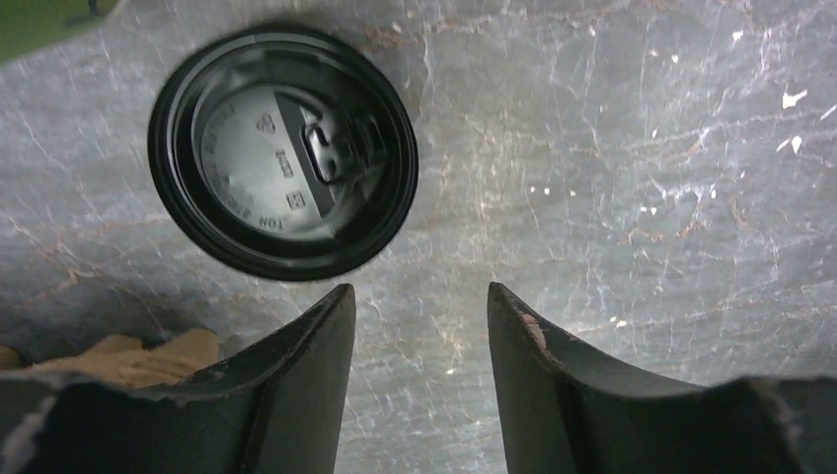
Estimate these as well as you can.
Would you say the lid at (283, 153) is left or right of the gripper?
left
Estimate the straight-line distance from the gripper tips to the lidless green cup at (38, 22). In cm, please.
12.8 cm
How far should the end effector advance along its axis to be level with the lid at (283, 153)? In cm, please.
4.6 cm
